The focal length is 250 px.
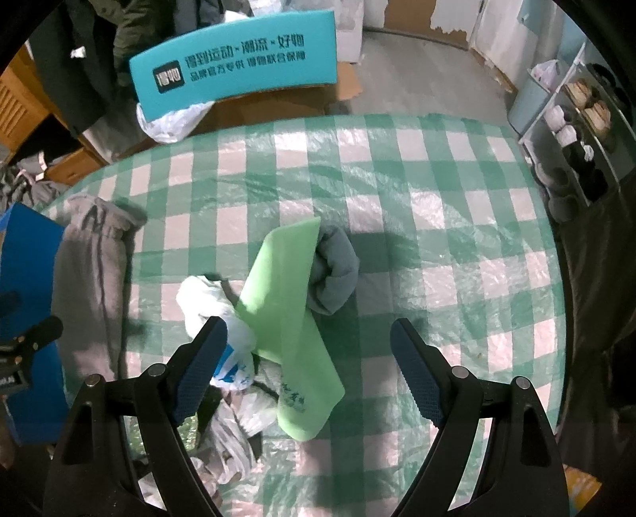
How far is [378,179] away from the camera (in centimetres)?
21.0

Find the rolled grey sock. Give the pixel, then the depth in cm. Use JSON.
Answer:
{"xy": [334, 275], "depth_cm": 16.0}

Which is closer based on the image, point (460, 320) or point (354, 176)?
point (460, 320)

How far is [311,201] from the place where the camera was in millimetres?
213

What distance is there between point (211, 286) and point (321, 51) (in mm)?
364

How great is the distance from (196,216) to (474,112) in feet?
3.551

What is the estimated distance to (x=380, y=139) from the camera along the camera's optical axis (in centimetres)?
21.1

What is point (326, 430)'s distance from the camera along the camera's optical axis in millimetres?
162

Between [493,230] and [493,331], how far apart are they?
0.095 m

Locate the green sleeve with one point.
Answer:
(290, 302)

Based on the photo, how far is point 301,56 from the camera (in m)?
0.283

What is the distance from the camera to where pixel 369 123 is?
21.1cm

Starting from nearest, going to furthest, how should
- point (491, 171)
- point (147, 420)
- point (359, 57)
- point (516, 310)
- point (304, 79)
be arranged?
point (147, 420), point (516, 310), point (491, 171), point (304, 79), point (359, 57)

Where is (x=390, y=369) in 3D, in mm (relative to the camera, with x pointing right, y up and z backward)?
(66, -90, -175)

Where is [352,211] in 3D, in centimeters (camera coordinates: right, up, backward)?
(3.9, 4.0, -20.9)

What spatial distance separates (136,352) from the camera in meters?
0.186

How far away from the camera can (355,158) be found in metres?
0.213

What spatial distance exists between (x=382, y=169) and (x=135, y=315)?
0.916ft

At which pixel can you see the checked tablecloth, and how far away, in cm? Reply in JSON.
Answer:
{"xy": [437, 223], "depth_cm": 19.9}

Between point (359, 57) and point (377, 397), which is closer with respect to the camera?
point (377, 397)
